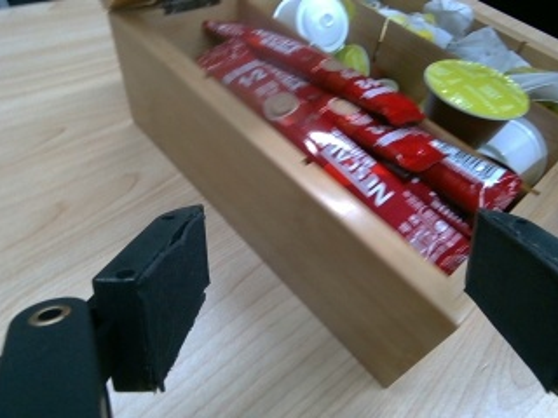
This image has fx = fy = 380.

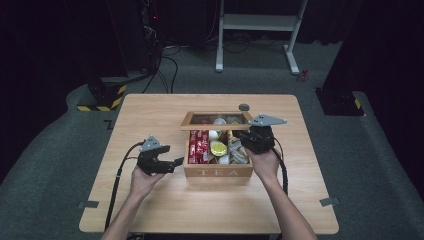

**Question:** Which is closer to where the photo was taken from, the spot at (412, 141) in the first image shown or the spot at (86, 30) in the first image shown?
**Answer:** spot at (412, 141) in the first image shown

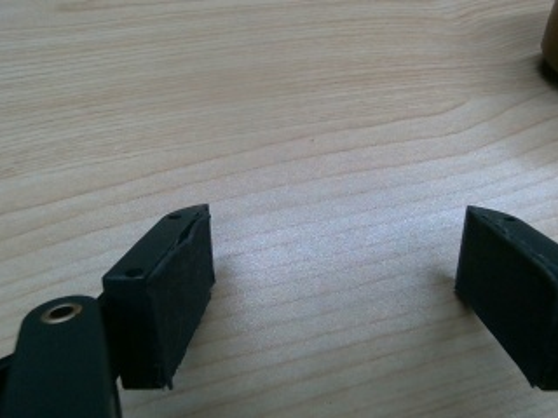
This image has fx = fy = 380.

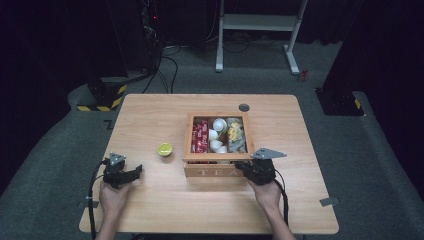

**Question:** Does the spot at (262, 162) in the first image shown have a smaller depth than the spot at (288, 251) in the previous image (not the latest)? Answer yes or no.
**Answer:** No

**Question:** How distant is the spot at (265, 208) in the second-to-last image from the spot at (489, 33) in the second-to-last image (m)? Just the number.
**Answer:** 0.13

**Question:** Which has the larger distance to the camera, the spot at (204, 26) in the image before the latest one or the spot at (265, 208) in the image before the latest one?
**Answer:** spot at (204, 26) in the image before the latest one

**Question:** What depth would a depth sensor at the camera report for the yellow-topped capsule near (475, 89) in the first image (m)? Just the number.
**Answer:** 0.18

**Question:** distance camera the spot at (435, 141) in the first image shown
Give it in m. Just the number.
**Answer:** 0.17

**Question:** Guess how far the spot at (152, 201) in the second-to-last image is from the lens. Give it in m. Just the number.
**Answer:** 0.12

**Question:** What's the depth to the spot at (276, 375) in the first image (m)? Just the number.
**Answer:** 0.17

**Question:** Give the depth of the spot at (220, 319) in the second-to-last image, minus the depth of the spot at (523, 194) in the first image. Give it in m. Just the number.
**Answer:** -0.05

